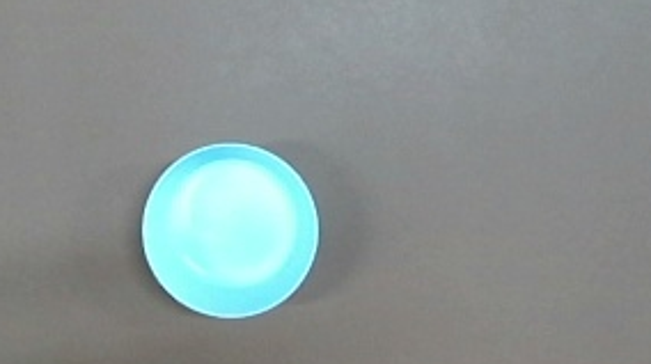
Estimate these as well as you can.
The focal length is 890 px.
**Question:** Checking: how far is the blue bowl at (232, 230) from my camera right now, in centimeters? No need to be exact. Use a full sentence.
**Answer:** From the lens, the blue bowl at (232, 230) is about 64 centimeters away.

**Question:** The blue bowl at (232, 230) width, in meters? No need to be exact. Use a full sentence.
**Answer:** The width of the blue bowl at (232, 230) is 0.12 meters.

